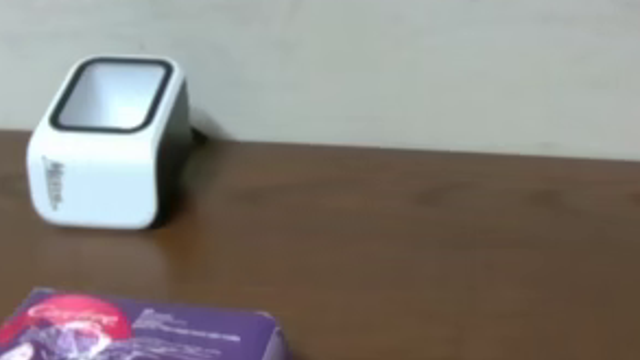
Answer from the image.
depth of the spot at pixel <601, 317>: 38.4 centimetres
farther from lens, the spot at pixel <12, 321> or the spot at pixel <239, 97>: the spot at pixel <239, 97>
measured depth of the spot at pixel <245, 356>: 28.5 centimetres
estimated depth of the spot at pixel <162, 219>: 50.5 centimetres
distance from camera to the spot at pixel <392, 81>: 57.2 centimetres
straight-line distance the spot at pixel <392, 81> to the spot at pixel <184, 105>: 16.2 centimetres
depth of the spot at pixel <184, 105>: 53.6 centimetres
